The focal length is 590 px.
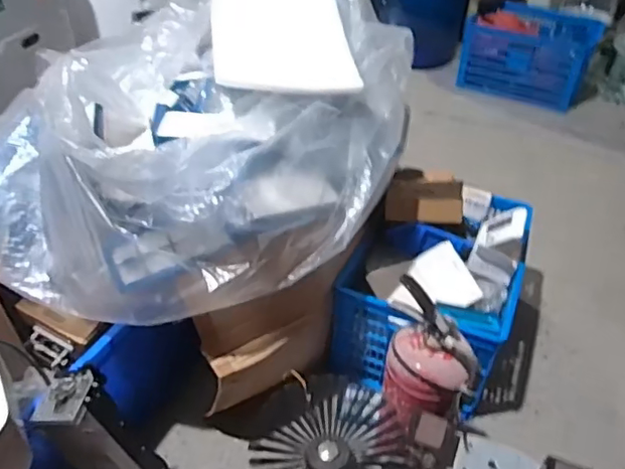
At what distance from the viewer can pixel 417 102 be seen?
232.0 cm

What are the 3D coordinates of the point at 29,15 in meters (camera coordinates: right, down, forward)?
(-0.769, -0.590, 1.623)

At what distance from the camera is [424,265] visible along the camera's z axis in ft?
4.08

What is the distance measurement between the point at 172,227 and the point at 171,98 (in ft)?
0.95

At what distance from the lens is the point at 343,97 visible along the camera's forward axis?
3.722 ft

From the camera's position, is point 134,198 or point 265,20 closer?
point 134,198

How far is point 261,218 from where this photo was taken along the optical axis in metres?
0.94

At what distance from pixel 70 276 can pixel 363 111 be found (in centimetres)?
59.1

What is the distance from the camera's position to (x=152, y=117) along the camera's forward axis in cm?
109.1

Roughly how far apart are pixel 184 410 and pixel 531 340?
0.83 metres

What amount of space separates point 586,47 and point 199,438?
2.03m

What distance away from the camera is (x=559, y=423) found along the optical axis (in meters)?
1.21

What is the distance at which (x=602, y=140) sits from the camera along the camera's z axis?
7.041 ft

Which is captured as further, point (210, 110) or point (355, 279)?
point (355, 279)

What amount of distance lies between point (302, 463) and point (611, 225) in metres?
1.40

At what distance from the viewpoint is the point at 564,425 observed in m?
1.21

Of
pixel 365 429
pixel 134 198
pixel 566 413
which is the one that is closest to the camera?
pixel 365 429

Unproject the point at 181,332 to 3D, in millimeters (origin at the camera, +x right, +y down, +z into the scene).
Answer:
(-281, 214, 1248)

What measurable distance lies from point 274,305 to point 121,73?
1.664 feet

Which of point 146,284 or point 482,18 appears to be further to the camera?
point 482,18

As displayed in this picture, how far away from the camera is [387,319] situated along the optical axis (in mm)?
1161

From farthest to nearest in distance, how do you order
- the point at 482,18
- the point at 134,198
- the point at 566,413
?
the point at 482,18 → the point at 566,413 → the point at 134,198

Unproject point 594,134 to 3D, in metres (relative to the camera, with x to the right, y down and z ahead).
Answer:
(1.036, -0.362, 2.178)
